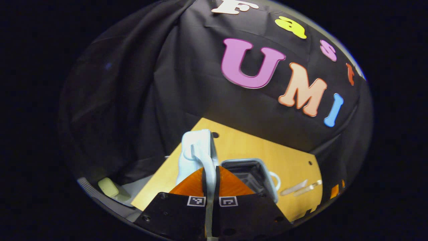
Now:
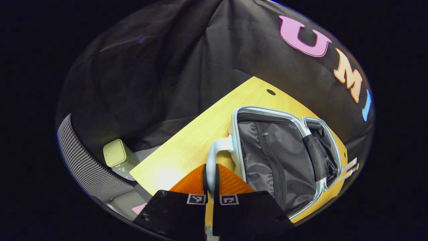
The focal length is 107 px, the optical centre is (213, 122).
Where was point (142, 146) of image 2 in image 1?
[126, 181]
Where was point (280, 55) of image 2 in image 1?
[222, 94]
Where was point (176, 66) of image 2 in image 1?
[135, 118]
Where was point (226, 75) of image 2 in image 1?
[179, 117]
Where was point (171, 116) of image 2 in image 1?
[142, 157]
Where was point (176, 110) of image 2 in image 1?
[144, 152]
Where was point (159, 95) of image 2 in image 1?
[128, 143]
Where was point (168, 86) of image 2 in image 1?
[133, 135]
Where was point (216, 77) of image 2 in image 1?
[171, 120]
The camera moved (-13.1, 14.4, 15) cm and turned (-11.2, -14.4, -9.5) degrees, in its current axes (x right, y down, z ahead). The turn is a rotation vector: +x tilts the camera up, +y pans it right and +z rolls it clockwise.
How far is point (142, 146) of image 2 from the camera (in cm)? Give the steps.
Same point in image 1: (126, 181)
Lens distortion: too large to triangulate
Depth by eye ≈ 74.5 cm
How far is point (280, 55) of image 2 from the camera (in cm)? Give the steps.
Same point in image 1: (222, 94)
Lens distortion: too large to triangulate
Depth by eye ≈ 39.1 cm
